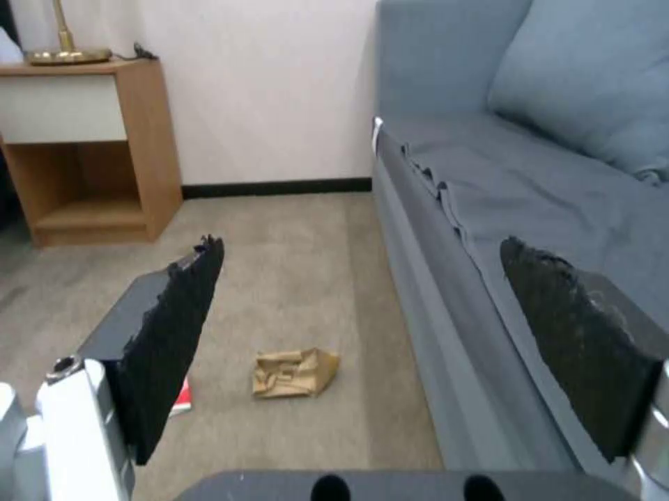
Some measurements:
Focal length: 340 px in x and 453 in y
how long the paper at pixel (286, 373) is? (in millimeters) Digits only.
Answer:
175
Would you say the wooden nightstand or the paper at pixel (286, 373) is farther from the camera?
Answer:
wooden nightstand
